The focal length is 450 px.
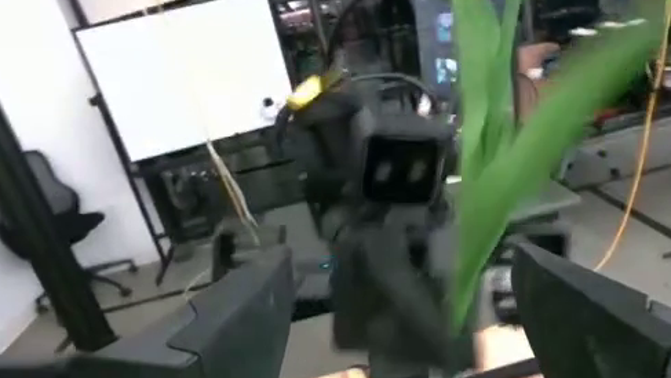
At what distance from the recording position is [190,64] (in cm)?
291.7

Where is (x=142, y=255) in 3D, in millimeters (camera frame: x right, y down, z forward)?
(-1422, 495, 3434)

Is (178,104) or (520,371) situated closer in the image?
(520,371)

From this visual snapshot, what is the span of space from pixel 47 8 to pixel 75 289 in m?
3.02

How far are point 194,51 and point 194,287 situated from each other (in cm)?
155.6

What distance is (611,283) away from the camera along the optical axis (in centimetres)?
7.9

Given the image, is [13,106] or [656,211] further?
[13,106]

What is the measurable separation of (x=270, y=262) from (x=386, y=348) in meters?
0.12

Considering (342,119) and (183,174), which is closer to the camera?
(342,119)

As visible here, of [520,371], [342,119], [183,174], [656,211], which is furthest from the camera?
[183,174]

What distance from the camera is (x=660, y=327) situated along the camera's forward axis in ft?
0.20

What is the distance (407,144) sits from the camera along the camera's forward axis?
0.22 metres

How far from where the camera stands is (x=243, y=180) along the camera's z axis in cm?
326.0

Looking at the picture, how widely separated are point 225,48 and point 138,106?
2.189 ft

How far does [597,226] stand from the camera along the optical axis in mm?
2590

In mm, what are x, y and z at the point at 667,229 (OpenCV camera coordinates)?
(1887, 232, 2382)

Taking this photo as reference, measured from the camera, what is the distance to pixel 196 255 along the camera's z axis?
3550 mm

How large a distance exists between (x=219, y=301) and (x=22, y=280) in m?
3.77

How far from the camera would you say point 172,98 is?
9.721 feet

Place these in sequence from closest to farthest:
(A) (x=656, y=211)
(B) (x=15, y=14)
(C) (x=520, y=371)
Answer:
(C) (x=520, y=371), (A) (x=656, y=211), (B) (x=15, y=14)

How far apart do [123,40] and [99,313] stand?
105.62 inches

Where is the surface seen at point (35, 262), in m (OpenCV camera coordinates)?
(-0.335, 0.082, 0.526)

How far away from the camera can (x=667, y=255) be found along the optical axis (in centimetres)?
218.0
